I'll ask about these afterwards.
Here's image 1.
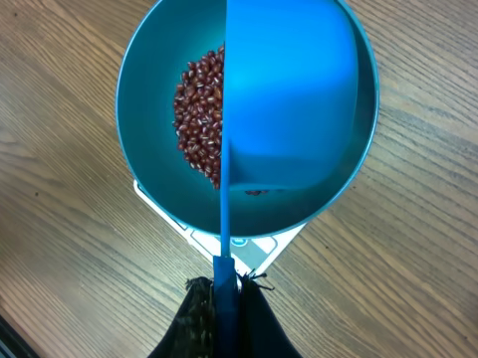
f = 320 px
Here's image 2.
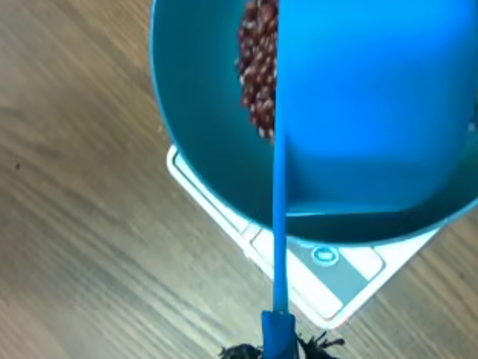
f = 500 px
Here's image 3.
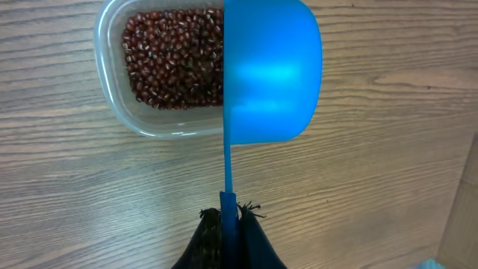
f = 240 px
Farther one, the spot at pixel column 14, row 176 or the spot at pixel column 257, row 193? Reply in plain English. From the camera's viewpoint, the farther of the spot at pixel column 14, row 176 and the spot at pixel column 257, row 193 is the spot at pixel column 257, row 193.
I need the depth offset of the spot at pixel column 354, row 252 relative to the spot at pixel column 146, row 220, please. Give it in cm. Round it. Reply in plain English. Subtracting the depth of the spot at pixel column 146, row 220 from that of the spot at pixel column 354, row 252 gives 16 centimetres.
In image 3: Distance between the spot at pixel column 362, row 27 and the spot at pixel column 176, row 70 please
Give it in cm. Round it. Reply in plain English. The spot at pixel column 362, row 27 and the spot at pixel column 176, row 70 are 25 centimetres apart.
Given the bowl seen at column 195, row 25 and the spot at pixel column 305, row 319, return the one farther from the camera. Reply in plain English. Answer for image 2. Comparing the bowl seen at column 195, row 25 with the spot at pixel column 305, row 319, the object at greater depth is the spot at pixel column 305, row 319.
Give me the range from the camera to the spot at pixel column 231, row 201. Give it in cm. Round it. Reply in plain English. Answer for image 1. From where the picture was taken, the spot at pixel column 231, row 201 is about 25 centimetres away.
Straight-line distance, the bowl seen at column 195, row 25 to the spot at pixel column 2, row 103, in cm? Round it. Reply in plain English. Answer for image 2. The spot at pixel column 2, row 103 lies at a distance from the bowl seen at column 195, row 25 of about 23 centimetres.
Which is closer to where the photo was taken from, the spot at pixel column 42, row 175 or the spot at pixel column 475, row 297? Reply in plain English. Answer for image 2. Between the spot at pixel column 42, row 175 and the spot at pixel column 475, row 297, the one that comes first in depth is the spot at pixel column 475, row 297.
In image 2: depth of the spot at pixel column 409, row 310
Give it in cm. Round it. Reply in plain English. The spot at pixel column 409, row 310 appears at a camera distance of 28 centimetres.
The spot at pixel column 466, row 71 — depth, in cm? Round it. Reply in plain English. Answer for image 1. In camera coordinates, the spot at pixel column 466, row 71 has a depth of 25 centimetres.
